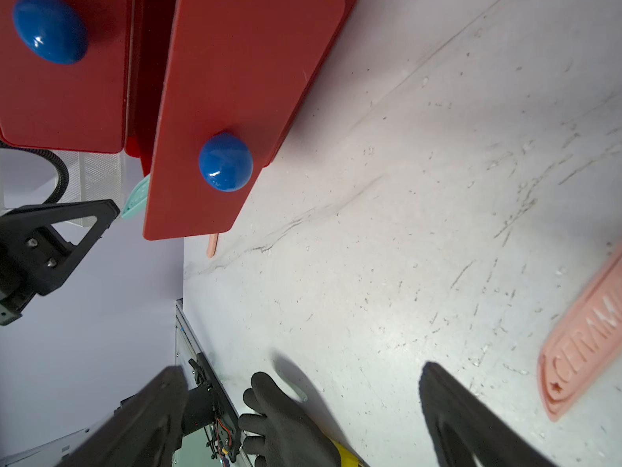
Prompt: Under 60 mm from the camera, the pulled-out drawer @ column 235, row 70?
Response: nope

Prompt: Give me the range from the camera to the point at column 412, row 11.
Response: 179 mm

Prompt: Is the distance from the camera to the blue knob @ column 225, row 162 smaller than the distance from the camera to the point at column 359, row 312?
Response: yep

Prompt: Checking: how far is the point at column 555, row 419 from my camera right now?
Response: 136 mm

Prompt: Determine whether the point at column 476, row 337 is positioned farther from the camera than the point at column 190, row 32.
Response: yep

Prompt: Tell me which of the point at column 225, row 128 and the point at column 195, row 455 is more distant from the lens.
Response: the point at column 195, row 455

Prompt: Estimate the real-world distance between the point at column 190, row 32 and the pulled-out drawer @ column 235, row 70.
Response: 25 mm

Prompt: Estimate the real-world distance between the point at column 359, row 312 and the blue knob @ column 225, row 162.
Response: 155 mm

